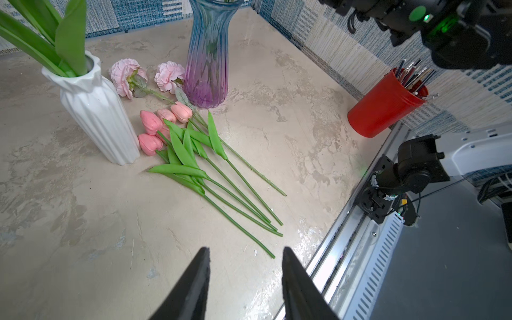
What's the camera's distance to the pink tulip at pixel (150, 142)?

The depth is 33.2 centimetres.

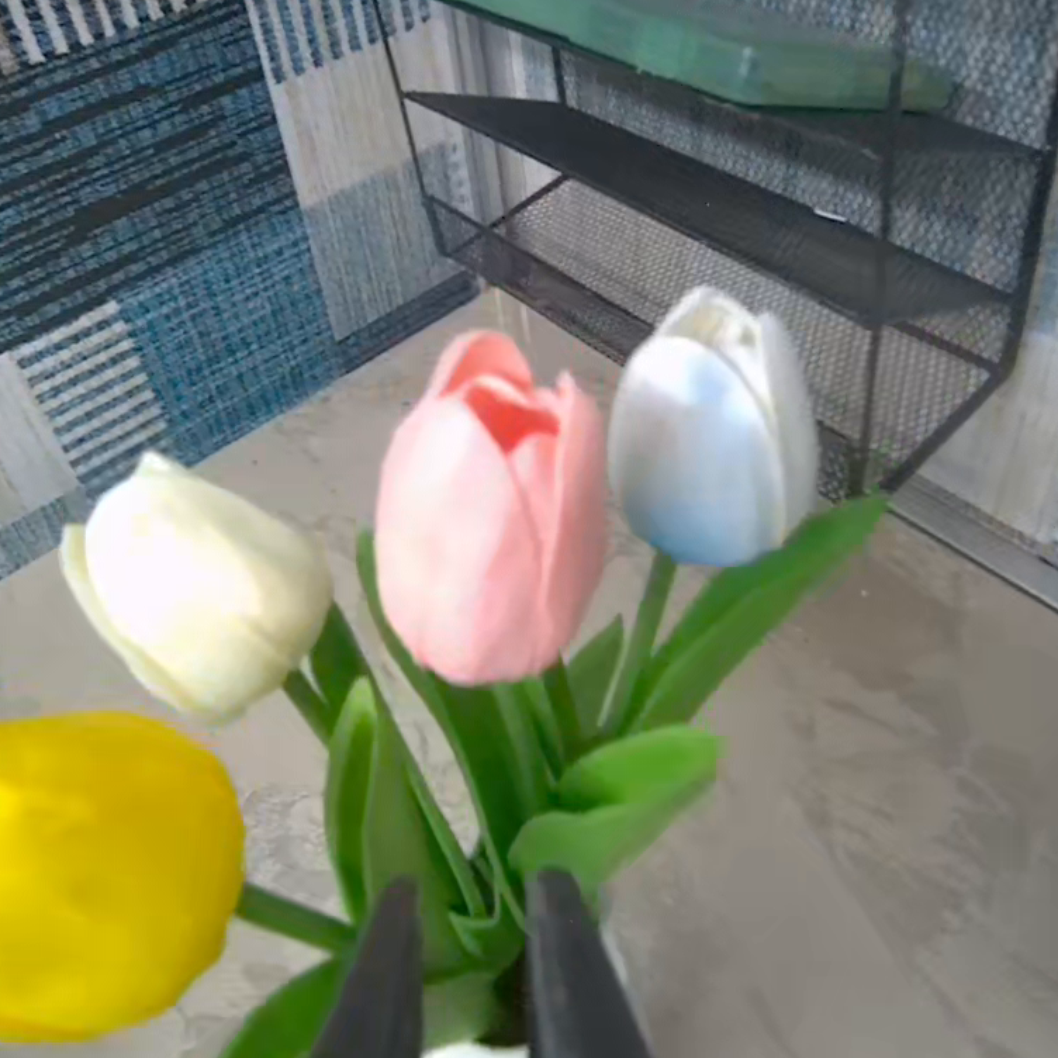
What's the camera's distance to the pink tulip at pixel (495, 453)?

The depth is 11.5 centimetres.

